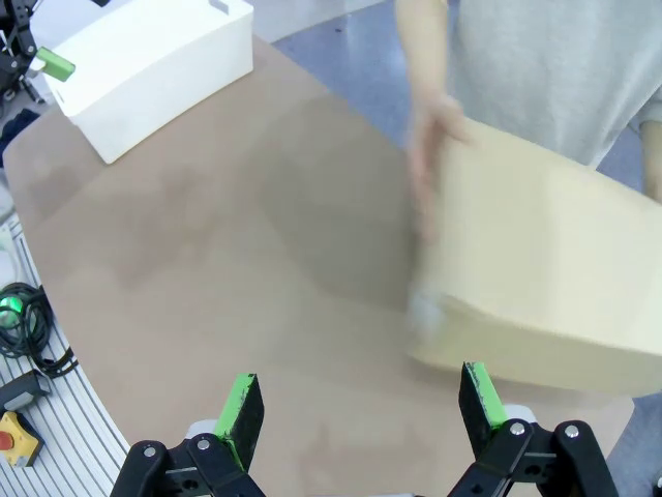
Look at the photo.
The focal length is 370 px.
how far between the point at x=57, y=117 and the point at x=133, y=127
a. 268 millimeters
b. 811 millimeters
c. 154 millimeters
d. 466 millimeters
a.
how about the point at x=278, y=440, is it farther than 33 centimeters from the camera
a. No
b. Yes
b.
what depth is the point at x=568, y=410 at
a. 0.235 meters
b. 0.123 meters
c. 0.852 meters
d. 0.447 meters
d.
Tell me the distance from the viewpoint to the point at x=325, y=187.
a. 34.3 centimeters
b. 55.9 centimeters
b.
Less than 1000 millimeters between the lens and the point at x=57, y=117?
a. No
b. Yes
b.
